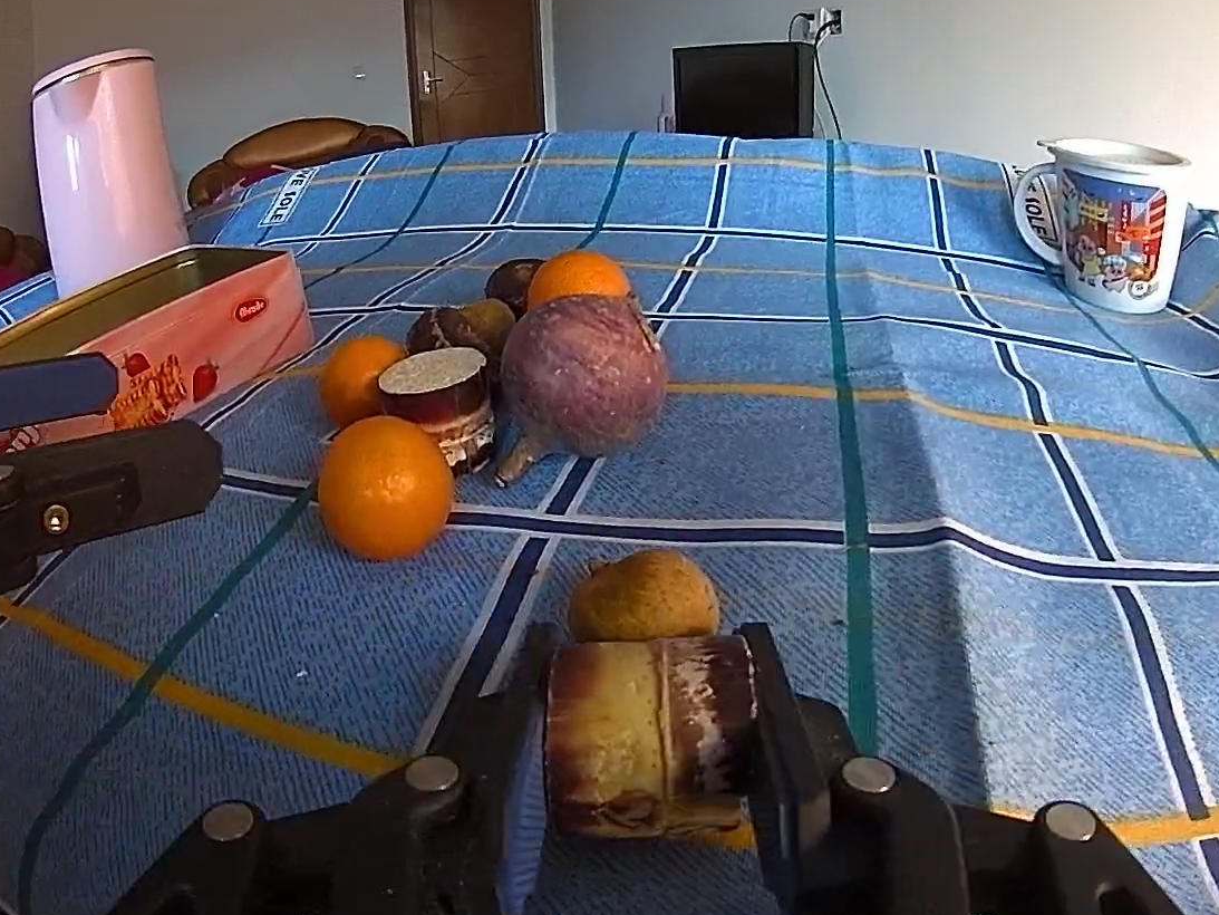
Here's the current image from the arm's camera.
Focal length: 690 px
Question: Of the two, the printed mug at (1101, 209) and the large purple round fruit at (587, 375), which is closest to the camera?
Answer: It's the large purple round fruit.

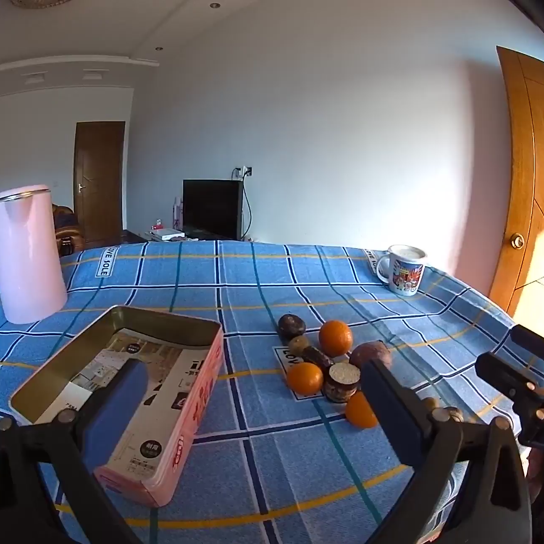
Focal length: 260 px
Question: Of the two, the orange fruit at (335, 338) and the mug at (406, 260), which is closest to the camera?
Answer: It's the orange fruit.

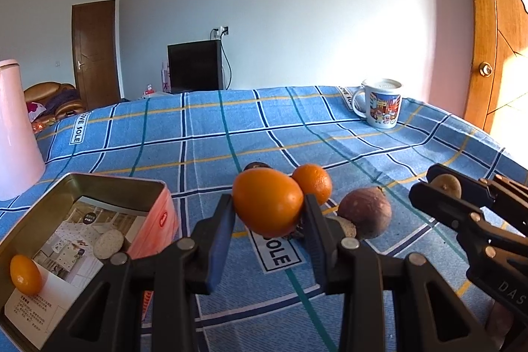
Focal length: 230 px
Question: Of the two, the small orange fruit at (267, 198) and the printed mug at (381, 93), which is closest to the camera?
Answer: It's the small orange fruit.

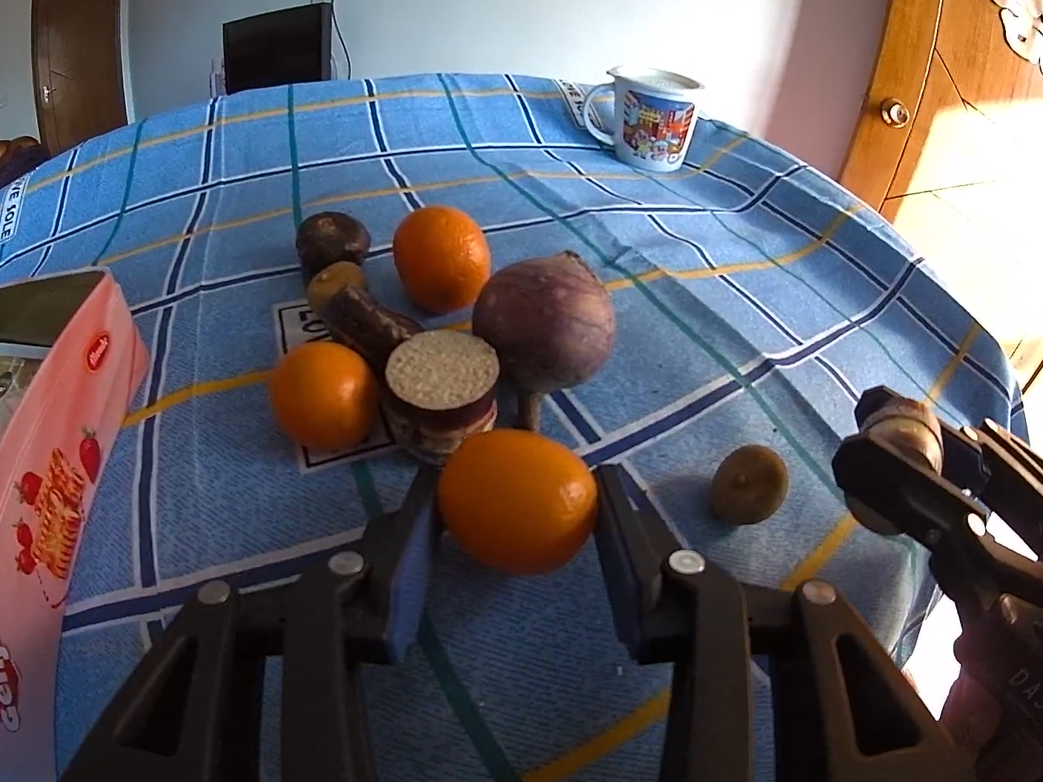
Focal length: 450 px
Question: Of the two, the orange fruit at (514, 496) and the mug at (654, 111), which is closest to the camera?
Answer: It's the orange fruit.

